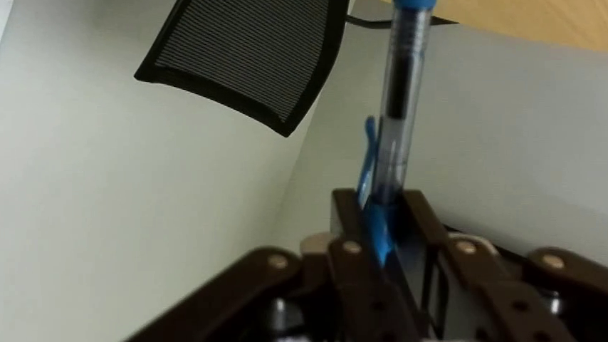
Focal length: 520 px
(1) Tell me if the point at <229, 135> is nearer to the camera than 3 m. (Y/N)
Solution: Y.
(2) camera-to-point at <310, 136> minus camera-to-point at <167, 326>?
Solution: The point at <310, 136> is 2.04 m farther back.
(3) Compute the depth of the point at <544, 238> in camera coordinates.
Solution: Maybe 1.38 m.
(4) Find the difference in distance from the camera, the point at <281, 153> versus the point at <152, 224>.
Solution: Looks like 0.30 m.
